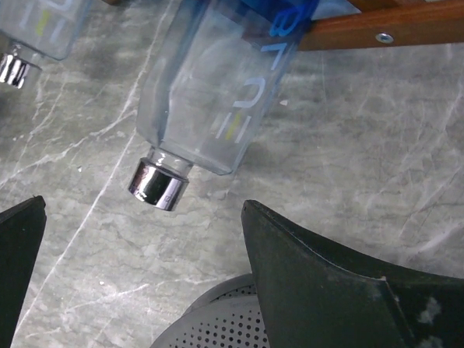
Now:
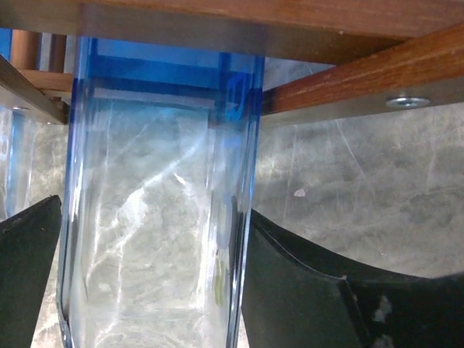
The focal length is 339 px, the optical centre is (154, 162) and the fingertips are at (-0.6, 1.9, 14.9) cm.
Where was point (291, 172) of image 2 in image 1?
[283, 88]
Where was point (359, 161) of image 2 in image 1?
[326, 92]
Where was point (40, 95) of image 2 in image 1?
out of view
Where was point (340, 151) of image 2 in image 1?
[317, 83]
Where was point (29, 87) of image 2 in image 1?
out of view
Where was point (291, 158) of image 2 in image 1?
[286, 79]
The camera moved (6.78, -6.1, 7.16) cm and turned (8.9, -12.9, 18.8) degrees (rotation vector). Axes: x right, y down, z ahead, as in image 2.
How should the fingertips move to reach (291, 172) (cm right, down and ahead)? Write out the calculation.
Match in image 1: (283, 88)
Lens distortion: small
Corrected for the turn = (283, 88) rotated by (-8.9, 12.9, -18.8) degrees = (347, 83)
Disparity in y = 83 - 172 = -89 px
Pixels from centre = 83 - 162 = -79 px
Depth = (focal length * move down - pixels from centre * move ahead) / disparity = (339 * (-6.1) - (-79) * 7.16) / (-89) = (-2067.9 - (-565.64)) / (-89) = -1502.26 / (-89) = 16.9 cm
Right of the camera = (x - centre x) * depth / focal length = (291 - 154) * 16.9 / 339 = 6.8 cm
Down from the camera = (y - centre y) * depth / focal length = (172 - 162) * 16.9 / 339 = 0.5 cm
From the fingertips = (right, down, depth) - fingertips = (6.8, 0.5, 16.9) - (-0.6, 1.9, 14.9) = (7.4, -1.4, 2.0) cm
Between the fingers? no
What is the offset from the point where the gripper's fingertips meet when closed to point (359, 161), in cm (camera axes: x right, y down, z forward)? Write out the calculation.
Match in image 1: (326, 92)
Lens distortion: small
Corrected for the turn = (326, 92) rotated by (-8.9, 12.9, -18.8) degrees = (397, 69)
Disparity in y = 69 - 161 = -92 px
Pixels from centre = 69 - 162 = -93 px
Depth = (focal length * move down - pixels from centre * move ahead) / disparity = (339 * (-6.1) - (-93) * 7.16) / (-92) = (-2067.9 - (-665.88)) / (-92) = -1402.02 / (-92) = 15.2 cm
Right of the camera = (x - centre x) * depth / focal length = (359 - 154) * 15.2 / 339 = 9.2 cm
Down from the camera = (y - centre y) * depth / focal length = (161 - 162) * 15.2 / 339 = 0.0 cm
From the fingertips = (right, down, depth) - fingertips = (9.2, 0.0, 15.2) - (-0.6, 1.9, 14.9) = (9.8, -1.9, 0.3) cm
Between the fingers? no
